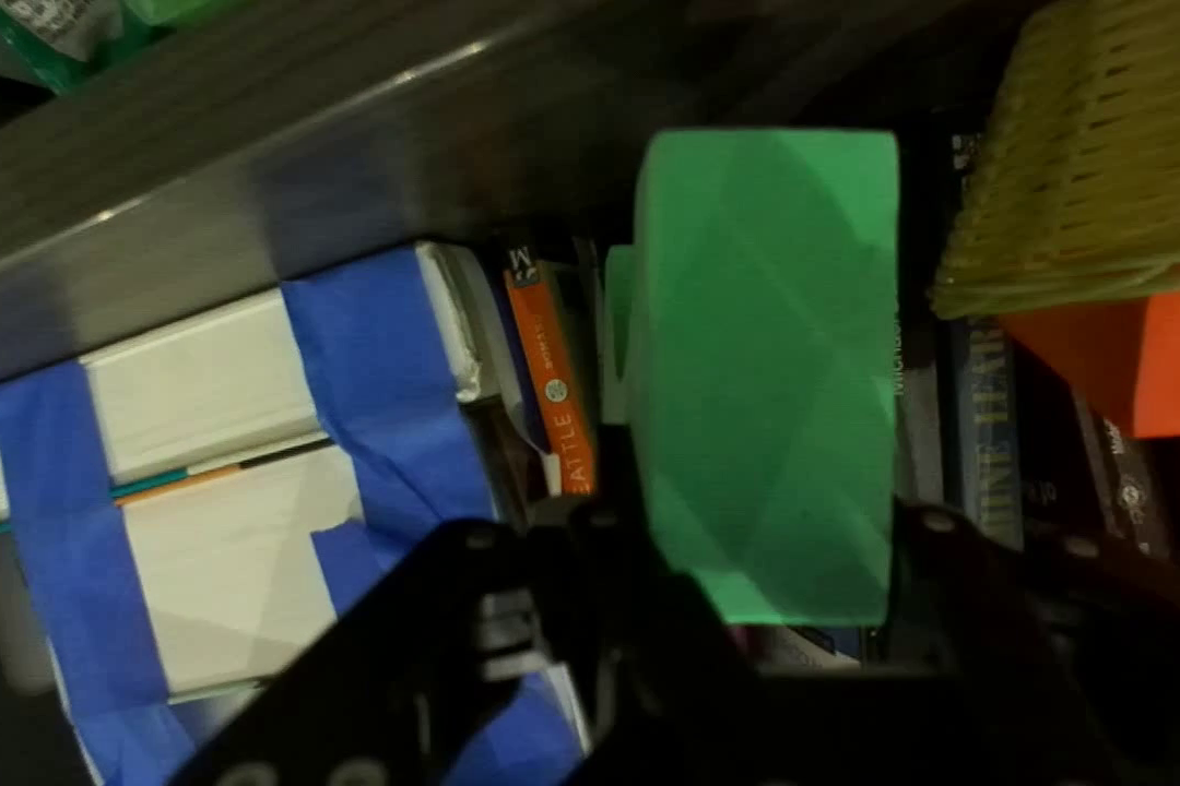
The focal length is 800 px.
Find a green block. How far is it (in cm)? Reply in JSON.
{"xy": [770, 329], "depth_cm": 11.7}
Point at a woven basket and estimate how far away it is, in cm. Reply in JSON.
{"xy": [1120, 164], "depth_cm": 14.3}
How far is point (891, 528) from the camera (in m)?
0.119
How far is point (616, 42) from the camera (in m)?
0.137
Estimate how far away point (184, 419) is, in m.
0.270
